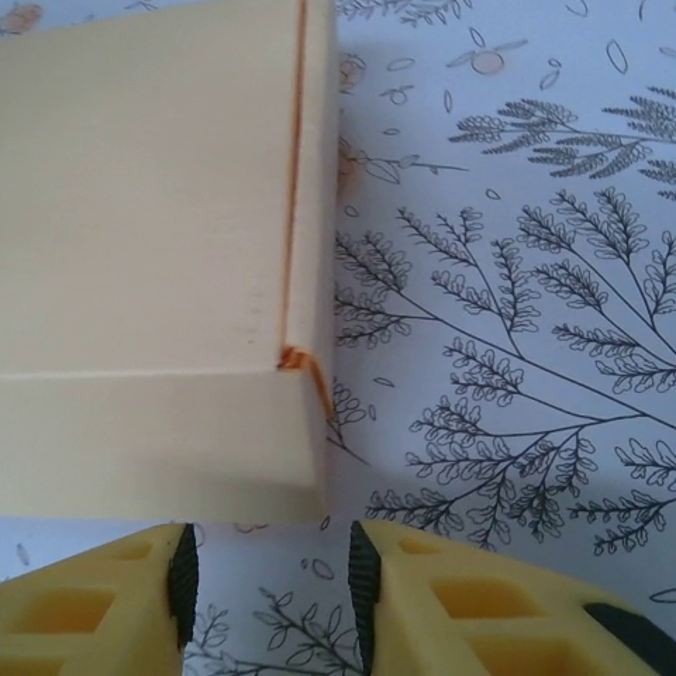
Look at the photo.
* **end effector aim correction toward the cream paper box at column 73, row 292:** Left: 4.0 cm; up: 3.3 cm.
* **the cream paper box forward distance from tips along the gripper's pointing direction:** 3.5 cm.
